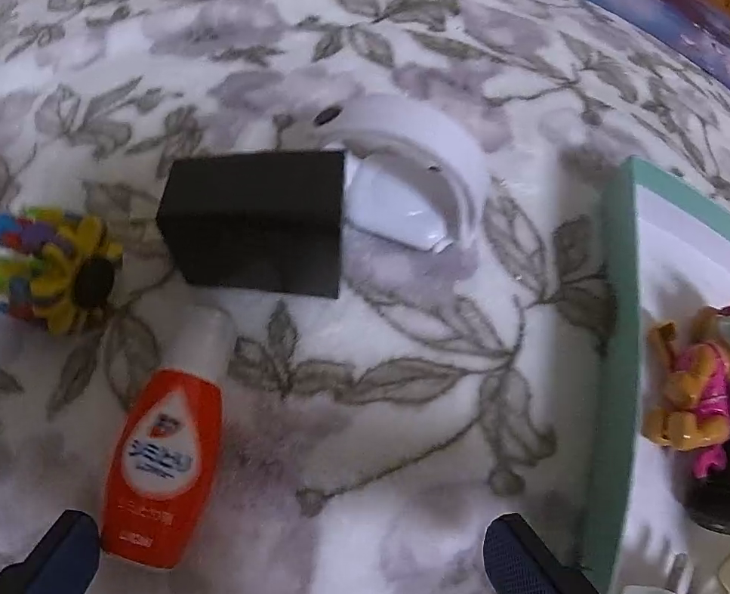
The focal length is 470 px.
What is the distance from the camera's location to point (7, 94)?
0.19 meters

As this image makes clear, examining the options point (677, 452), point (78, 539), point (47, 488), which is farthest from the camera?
point (677, 452)

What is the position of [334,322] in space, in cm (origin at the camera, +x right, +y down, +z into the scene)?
(-1.0, 0.8, 14.6)

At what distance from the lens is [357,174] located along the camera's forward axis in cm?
16.3

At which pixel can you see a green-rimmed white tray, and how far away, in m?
(612, 330), 0.148 m

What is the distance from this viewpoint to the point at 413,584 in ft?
0.37

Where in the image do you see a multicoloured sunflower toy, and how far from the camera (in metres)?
(51,271), 0.112 metres

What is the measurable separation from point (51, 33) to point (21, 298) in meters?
0.24

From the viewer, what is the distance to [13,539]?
0.10 metres

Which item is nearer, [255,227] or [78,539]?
[78,539]

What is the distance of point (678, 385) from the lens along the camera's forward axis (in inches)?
4.88

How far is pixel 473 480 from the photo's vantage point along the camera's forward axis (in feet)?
0.42

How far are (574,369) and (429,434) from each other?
59 mm

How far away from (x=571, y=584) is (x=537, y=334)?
9.5 cm

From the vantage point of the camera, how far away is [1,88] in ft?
0.62

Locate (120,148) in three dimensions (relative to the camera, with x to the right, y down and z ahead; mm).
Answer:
(-100, -68, 172)

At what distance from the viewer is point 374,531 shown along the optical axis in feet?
0.39

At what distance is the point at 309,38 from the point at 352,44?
0.02 meters

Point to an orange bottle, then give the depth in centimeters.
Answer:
(164,460), 10.2 centimeters

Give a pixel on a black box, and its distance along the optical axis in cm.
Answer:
[257, 233], 11.8 cm

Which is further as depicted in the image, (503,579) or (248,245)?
(248,245)
